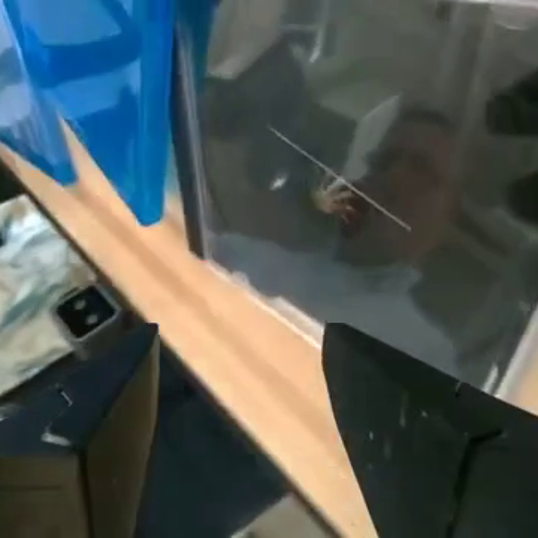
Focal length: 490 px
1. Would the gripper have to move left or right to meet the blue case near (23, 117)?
Left.
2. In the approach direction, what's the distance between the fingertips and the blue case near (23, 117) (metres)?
0.272 metres.
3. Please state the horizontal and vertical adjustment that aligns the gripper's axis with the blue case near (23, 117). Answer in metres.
0.144 metres to the left, 0.036 metres up.
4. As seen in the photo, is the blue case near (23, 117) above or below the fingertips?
Above.
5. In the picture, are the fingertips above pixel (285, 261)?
No.
